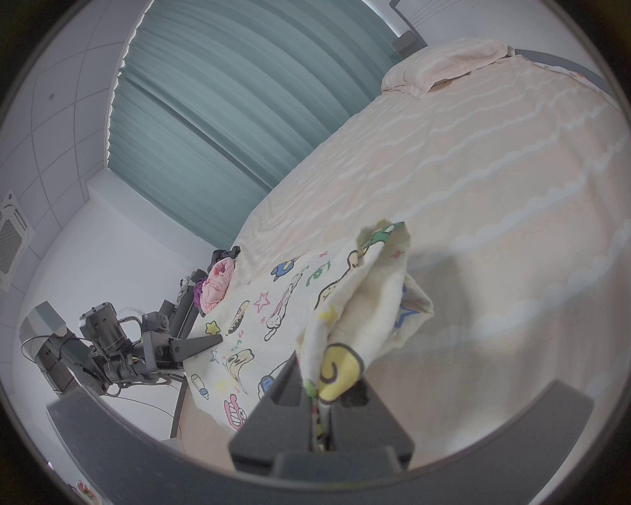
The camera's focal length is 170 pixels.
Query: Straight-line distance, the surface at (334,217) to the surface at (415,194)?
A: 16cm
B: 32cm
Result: A
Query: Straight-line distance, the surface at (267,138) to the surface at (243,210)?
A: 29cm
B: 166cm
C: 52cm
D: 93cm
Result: D
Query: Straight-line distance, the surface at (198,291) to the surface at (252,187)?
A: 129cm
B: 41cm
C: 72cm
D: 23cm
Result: A
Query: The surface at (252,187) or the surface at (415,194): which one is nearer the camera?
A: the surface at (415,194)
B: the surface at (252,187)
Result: A
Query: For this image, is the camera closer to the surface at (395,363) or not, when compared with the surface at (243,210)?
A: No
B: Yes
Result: B
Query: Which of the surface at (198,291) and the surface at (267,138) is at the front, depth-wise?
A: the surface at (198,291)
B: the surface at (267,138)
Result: A
